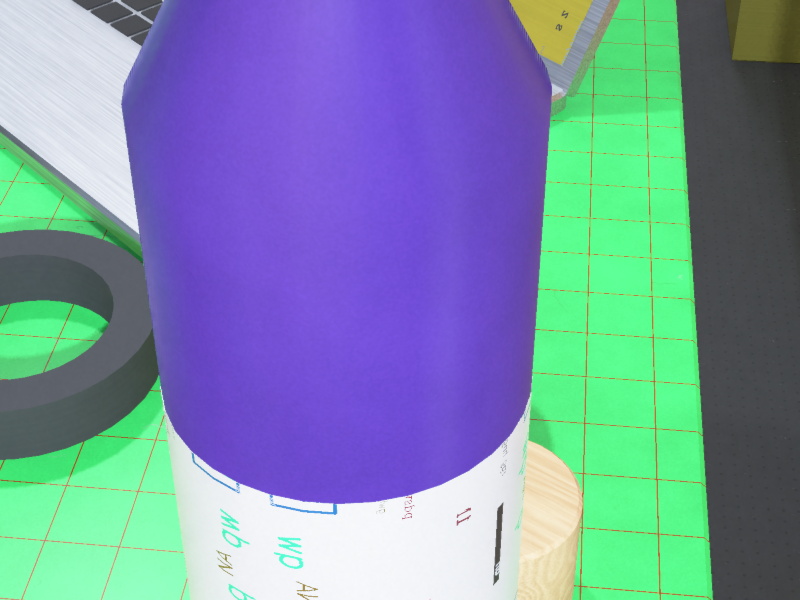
What depth does the camera see the spot at pixel (739,528) at in cm? A rough figure will do.
158 centimetres
How much farther off is the spot at pixel (169,504) than the spot at pixel (282,220) in cm? A rough figure will do.
26 centimetres
Need the farther of the spot at pixel (760,263) and the spot at pixel (536,463) from the camera.
the spot at pixel (760,263)
Depth estimate for the spot at pixel (497,517), please. I need it in cm. A rough figure will do.
35 centimetres
What's the depth to the spot at pixel (699,121) in cm? A rough figure will do.
220 centimetres
